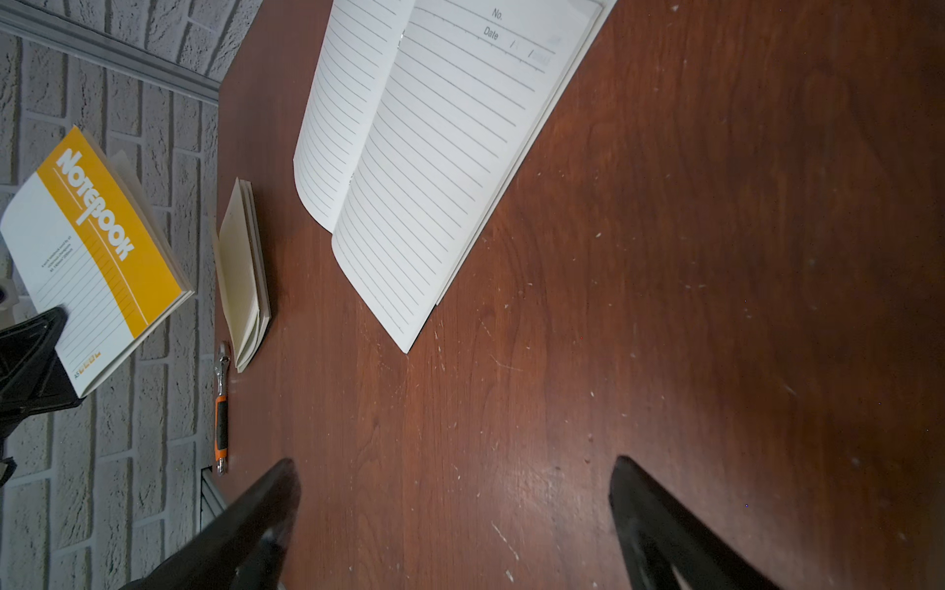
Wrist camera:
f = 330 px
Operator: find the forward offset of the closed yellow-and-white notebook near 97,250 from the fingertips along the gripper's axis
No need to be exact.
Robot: 22 centimeters
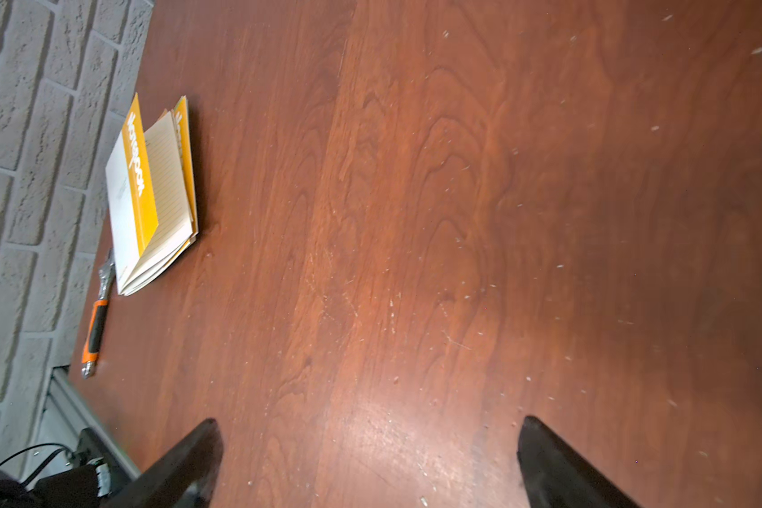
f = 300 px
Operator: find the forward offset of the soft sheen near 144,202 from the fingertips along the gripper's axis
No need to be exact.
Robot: 29 centimeters
